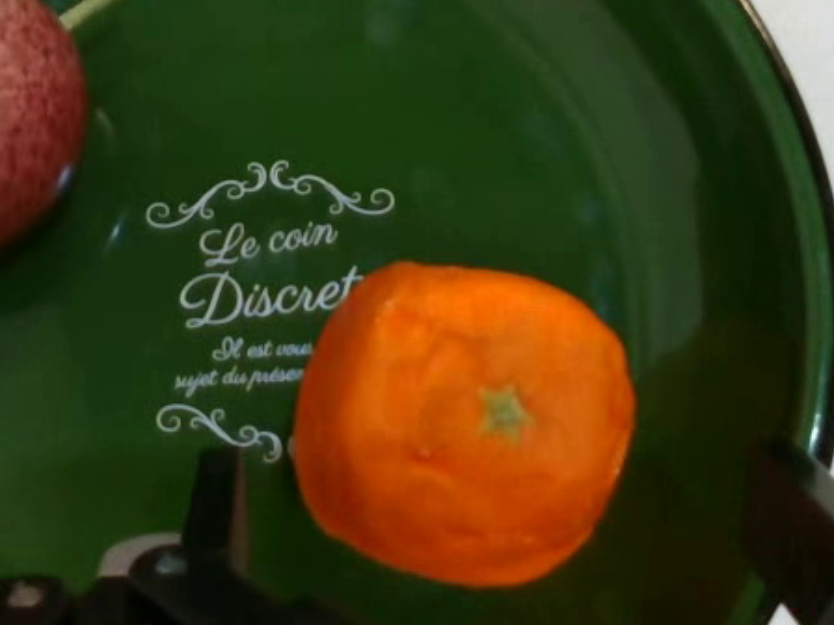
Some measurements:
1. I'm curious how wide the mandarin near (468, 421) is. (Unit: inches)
2.5 inches
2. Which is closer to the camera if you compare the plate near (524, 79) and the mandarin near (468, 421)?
The mandarin
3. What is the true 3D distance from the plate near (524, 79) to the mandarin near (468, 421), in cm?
9.1 centimeters
